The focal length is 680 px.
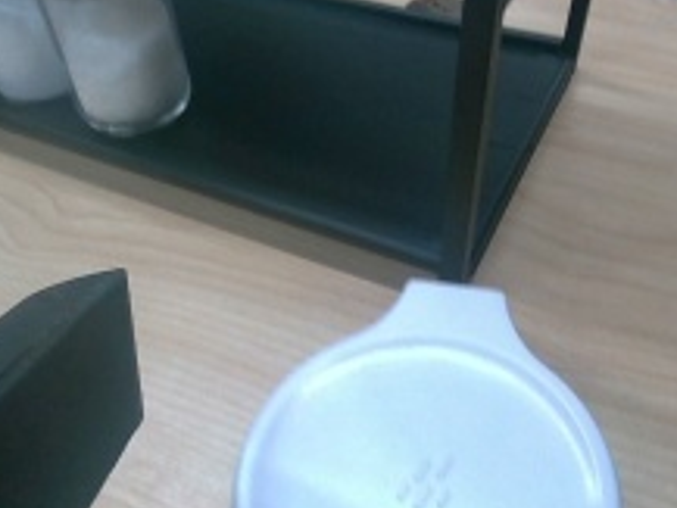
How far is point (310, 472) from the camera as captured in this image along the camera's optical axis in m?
0.097

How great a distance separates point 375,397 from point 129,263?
0.226 metres

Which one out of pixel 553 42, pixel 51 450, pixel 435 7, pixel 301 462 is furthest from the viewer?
pixel 435 7

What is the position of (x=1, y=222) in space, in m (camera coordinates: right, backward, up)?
(-0.157, -0.328, 0.015)

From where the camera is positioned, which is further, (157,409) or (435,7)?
(435,7)

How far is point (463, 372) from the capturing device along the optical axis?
0.333 feet

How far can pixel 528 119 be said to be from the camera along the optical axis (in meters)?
0.335

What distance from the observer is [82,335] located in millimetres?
81

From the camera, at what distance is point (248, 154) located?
0.327 meters

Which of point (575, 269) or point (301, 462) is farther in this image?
point (575, 269)

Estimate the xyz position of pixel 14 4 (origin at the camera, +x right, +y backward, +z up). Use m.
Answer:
(-0.154, -0.334, 0.119)

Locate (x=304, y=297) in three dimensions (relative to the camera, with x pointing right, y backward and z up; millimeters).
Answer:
(-14, -286, -18)

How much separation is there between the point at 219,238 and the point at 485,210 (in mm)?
120

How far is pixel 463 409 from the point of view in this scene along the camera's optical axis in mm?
98

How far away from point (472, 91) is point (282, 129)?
0.518ft

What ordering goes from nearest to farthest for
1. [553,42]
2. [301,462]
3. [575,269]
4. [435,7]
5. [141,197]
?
[301,462] → [575,269] → [141,197] → [553,42] → [435,7]

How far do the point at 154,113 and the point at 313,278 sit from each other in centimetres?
11.8

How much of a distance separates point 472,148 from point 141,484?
15.6 cm

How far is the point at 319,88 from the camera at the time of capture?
14.52 inches

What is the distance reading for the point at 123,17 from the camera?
0.978ft

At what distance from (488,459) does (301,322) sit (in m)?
0.186

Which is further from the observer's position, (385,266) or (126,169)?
(126,169)

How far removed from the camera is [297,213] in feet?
0.960
